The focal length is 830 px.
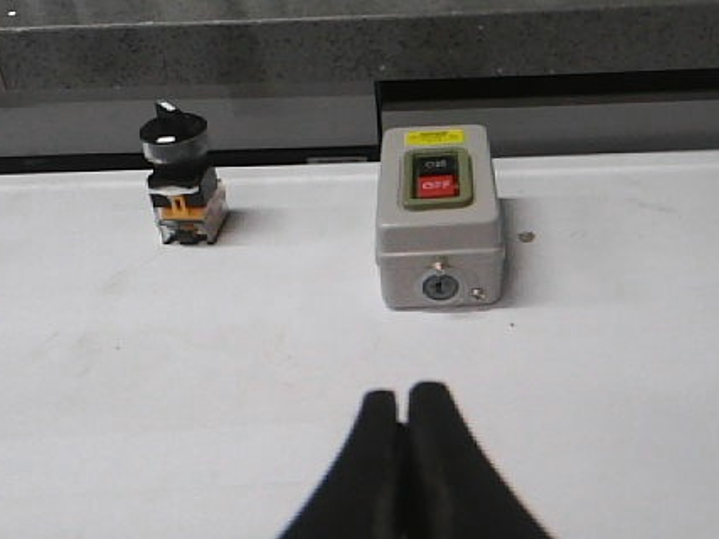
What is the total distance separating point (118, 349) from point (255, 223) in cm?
11.4

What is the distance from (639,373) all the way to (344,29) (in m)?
0.249

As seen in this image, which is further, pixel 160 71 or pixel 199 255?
pixel 160 71

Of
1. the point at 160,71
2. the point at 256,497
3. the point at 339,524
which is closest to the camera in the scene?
the point at 339,524

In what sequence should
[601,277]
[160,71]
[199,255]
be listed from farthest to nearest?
[160,71]
[199,255]
[601,277]

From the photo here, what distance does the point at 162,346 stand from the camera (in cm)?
39.2

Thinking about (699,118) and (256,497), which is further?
(699,118)

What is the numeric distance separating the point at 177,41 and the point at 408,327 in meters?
0.223

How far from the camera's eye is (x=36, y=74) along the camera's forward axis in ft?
1.637

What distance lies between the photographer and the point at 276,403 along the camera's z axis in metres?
0.354

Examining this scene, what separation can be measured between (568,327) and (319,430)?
122mm

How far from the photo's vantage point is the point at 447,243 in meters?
0.370

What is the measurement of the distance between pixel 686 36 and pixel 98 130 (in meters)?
0.360

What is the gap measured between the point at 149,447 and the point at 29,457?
0.047 metres

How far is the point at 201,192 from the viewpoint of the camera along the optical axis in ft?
1.436

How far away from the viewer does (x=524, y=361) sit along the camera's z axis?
1.179 ft

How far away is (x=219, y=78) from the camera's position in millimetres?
488

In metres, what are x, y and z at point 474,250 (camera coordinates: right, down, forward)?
(0.052, -0.009, 0.370)

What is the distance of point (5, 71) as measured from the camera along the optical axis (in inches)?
19.64

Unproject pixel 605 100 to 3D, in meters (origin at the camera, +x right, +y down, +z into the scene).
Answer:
(0.149, -0.103, 0.492)

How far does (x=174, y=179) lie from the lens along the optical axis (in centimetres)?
43.4

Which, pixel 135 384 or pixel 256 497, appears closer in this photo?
pixel 256 497

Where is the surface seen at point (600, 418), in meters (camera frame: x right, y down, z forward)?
(0.095, 0.059, 0.328)
